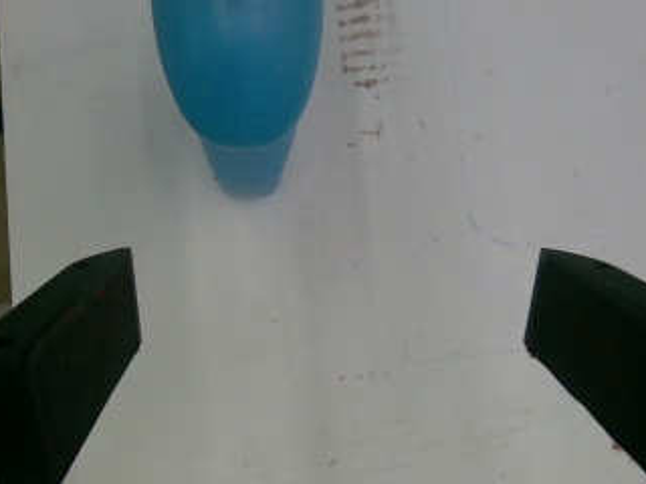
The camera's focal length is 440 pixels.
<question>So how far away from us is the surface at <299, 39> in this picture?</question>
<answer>Looking through the camera, the surface at <299, 39> is about 12.6cm away.</answer>
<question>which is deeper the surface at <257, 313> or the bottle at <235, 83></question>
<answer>Measured from the camera, the farther of the surface at <257, 313> and the bottle at <235, 83> is the surface at <257, 313>.</answer>
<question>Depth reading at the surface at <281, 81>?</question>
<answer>The photo places the surface at <281, 81> at a depth of 13.0cm.</answer>
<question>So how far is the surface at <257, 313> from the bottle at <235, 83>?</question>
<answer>The surface at <257, 313> and the bottle at <235, 83> are 18.3cm apart.</answer>
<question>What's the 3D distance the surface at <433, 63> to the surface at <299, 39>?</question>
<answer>From the surface at <433, 63> to the surface at <299, 39> it is 21.0cm.</answer>
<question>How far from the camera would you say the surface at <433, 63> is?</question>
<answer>Measured from the camera, the surface at <433, 63> is 30.8cm away.</answer>
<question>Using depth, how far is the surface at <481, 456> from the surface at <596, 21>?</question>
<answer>Going straight from the surface at <481, 456> to the surface at <596, 21> covers 31.6cm.</answer>
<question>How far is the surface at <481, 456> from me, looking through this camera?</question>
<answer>The distance from the camera to the surface at <481, 456> is 30.0cm.</answer>
